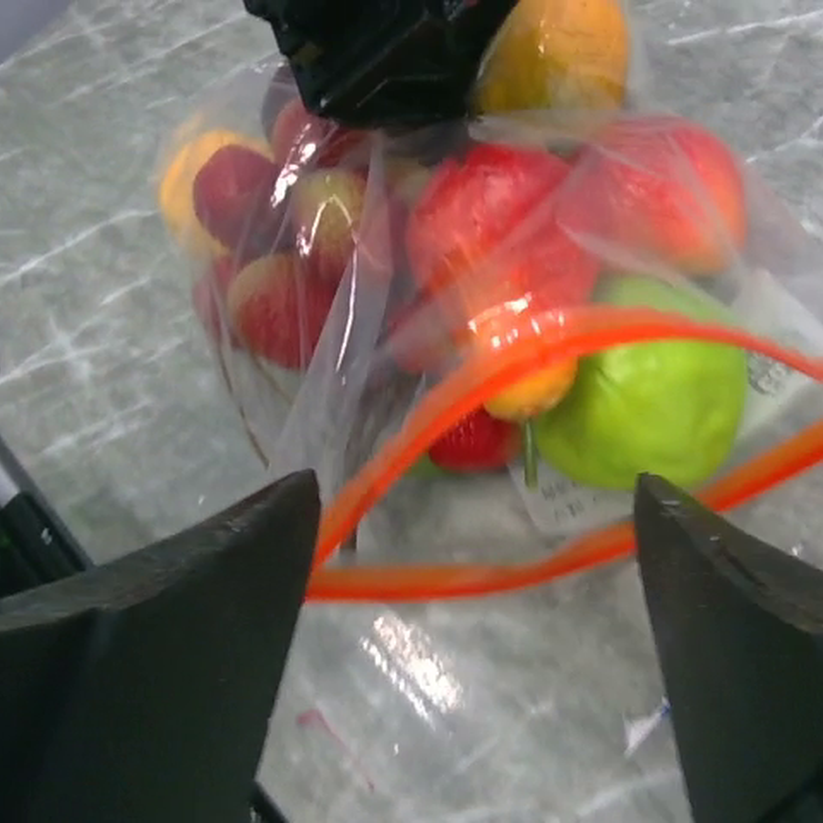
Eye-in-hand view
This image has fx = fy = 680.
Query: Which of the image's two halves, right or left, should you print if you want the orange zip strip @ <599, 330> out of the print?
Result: Left.
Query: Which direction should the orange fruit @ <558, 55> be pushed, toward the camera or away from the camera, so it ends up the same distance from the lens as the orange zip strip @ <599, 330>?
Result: Toward the camera.
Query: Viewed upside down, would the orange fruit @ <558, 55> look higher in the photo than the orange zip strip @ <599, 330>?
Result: No.
